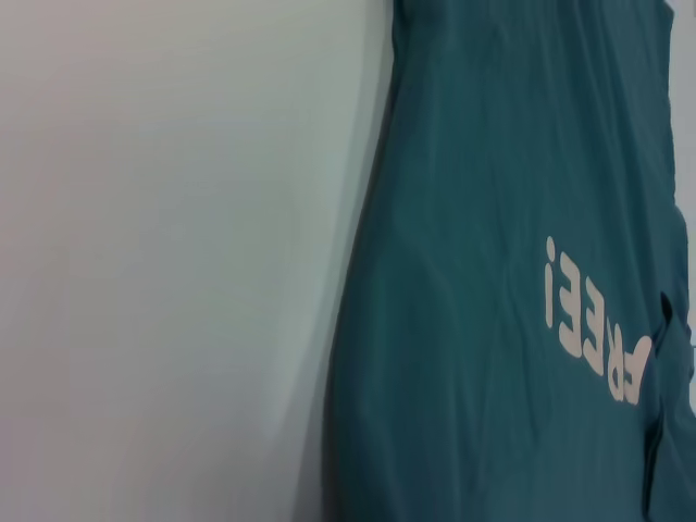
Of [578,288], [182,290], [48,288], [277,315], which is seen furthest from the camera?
[578,288]

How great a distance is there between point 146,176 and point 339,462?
0.09 meters

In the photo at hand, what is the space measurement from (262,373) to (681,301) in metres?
0.51

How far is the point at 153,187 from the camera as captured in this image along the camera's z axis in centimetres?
14.7

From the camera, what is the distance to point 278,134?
0.18 m

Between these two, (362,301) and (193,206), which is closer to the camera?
(193,206)

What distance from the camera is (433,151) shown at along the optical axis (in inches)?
9.68

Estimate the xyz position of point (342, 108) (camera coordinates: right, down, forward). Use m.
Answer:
(0.000, -0.050, 0.211)

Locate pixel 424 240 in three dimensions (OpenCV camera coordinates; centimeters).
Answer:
(2.9, -0.9, 22.7)

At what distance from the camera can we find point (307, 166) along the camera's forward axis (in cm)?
19.3

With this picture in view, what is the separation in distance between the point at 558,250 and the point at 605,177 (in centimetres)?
12.2

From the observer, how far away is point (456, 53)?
0.28 metres

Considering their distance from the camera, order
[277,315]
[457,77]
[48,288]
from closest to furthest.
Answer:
1. [48,288]
2. [277,315]
3. [457,77]

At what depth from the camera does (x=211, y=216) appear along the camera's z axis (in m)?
0.16

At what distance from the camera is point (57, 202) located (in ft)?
0.42

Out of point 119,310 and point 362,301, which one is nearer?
point 119,310

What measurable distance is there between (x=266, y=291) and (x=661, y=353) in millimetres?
429

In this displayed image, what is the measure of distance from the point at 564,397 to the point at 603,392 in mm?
69

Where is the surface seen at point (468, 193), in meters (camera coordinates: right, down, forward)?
(0.052, -0.030, 0.272)

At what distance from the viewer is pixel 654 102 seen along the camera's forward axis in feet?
1.85

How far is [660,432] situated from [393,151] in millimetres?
357

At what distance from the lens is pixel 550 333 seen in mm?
327

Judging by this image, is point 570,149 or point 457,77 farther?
point 570,149
